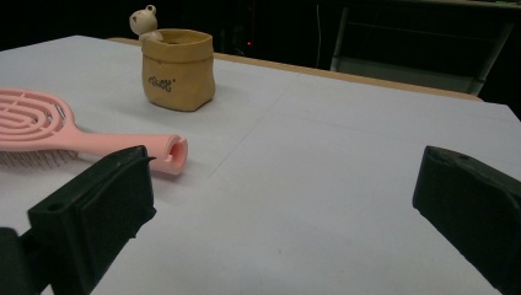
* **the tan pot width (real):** 8 centimetres
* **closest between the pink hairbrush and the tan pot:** The pink hairbrush
